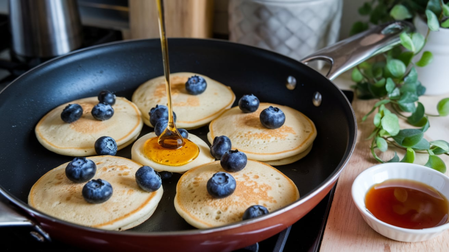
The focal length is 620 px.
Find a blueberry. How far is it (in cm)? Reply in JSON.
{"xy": [97, 191], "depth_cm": 38.3}
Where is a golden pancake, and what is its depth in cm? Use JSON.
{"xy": [101, 214], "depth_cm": 38.3}
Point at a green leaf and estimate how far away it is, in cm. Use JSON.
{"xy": [408, 137], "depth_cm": 44.7}
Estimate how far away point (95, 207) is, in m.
0.39
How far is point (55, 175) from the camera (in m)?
0.41
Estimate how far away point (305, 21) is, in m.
0.55
